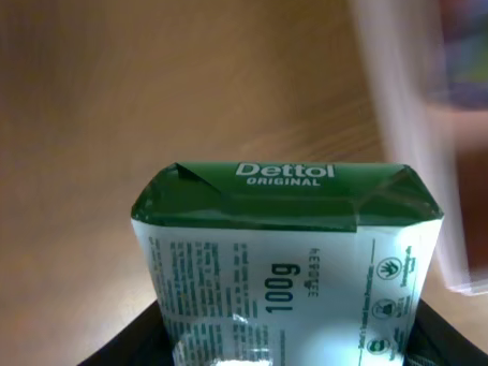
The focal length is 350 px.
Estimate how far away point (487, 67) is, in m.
0.227
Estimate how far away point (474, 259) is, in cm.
26.9
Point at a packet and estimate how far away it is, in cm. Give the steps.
Position in the image: (287, 246)
Edges: (148, 264), (428, 264)
Size in pixels = 428 - 148 = 280 px
Real size ~ 4.9 cm
Distance from the camera = focal length * real size / size in pixels = 350 * 4.9 / 280 = 6.1 cm
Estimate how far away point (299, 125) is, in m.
0.244
